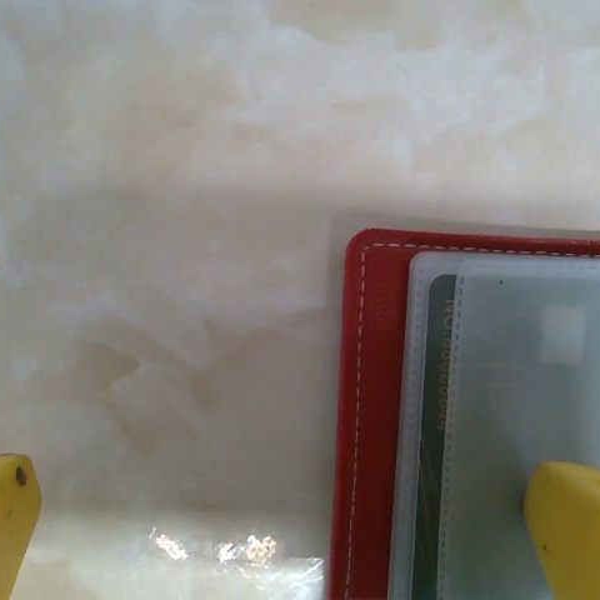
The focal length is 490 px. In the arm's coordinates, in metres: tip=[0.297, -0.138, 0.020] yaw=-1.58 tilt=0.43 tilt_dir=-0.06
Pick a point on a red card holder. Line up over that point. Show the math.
Red card holder: at (379, 253)
Where the gripper would land: (281, 464)
Gap right in the image ≈ 0.020 m
Gap up in the image ≈ 0.045 m
Image right, in the arm's axes = (cos(yaw), sin(yaw)) = (cos(-1.58), sin(-1.58)) = (-0.009, -1.000)
Image up, in the arm's axes = (-sin(yaw), cos(yaw)) = (1.000, -0.009)
Move = gap right × image right + gap up × image up = 0.020 × (-0.009, -1.000) + 0.045 × (1.000, -0.009) = (0.045, -0.020) m
Goal = tip + move = (0.297, -0.138) + (0.045, -0.020) = (0.342, -0.158) m
Distance to move = √(0.045² + (-0.020)²) = 0.049 m
Lined up to begin with (within 0.02 m)? 0.049 ≥ 0.02, so no
